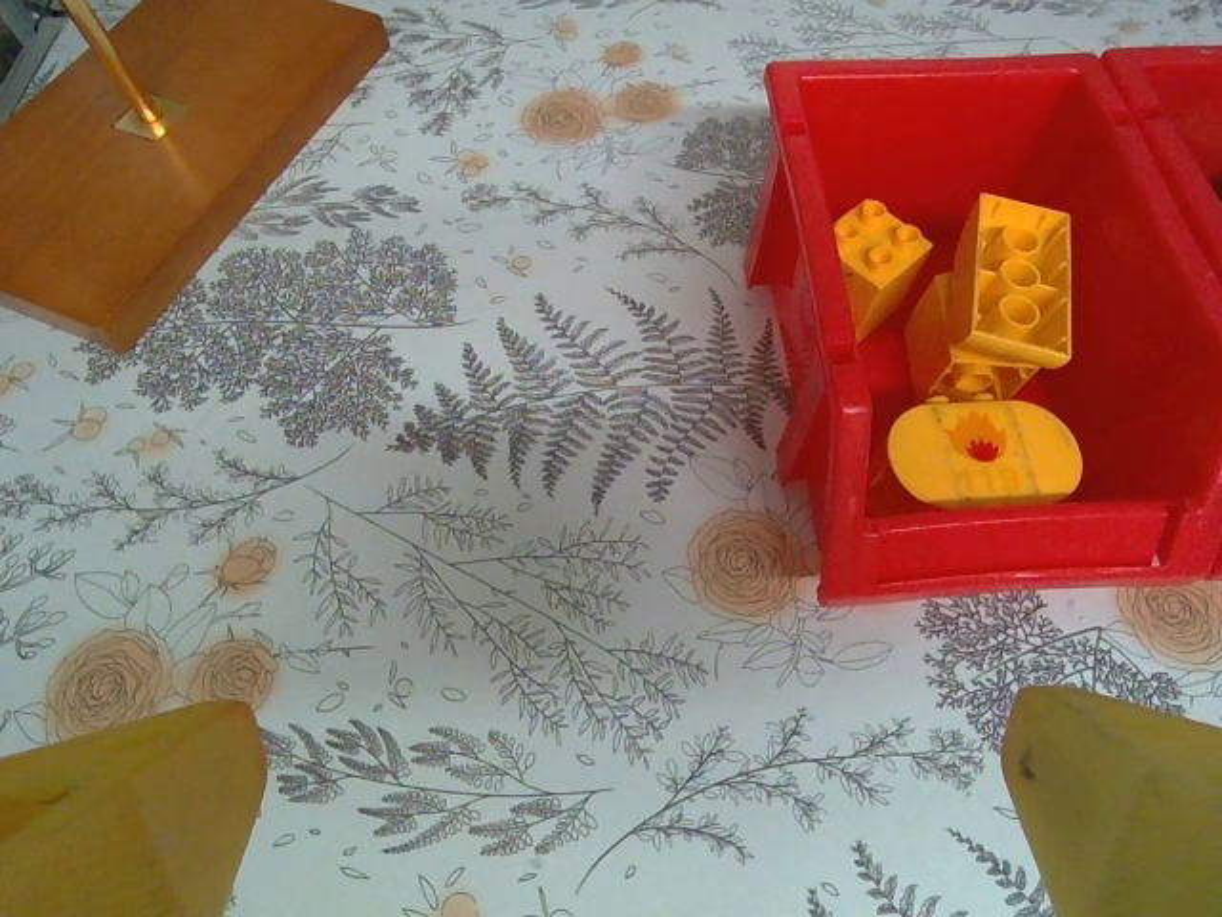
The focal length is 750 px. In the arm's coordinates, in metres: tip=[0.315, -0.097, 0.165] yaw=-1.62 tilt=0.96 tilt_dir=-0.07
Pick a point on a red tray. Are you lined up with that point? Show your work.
Red tray: at (919, 134)
Going straight down, the gripper lands at: (620, 814)
Error right in the image ≈ 0.114 m
Error up in the image ≈ 0.225 m
Image right, in the arm's axes = (cos(yaw), sin(yaw)) = (cos(-1.62), sin(-1.62)) = (-0.049, -0.999)
Image up, in the arm's axes = (-sin(yaw), cos(yaw)) = (0.999, -0.049)
Move = error right × image right + error up × image up = 0.114 × (-0.049, -0.999) + 0.225 × (0.999, -0.049) = (0.219, -0.125) m
Goal = tip + move = (0.315, -0.097) + (0.219, -0.125) = (0.534, -0.222) m
Distance to move = √(0.219² + (-0.125)²) = 0.252 m
Lined up (within 0.02 m)? 0.252 ≥ 0.02, so no
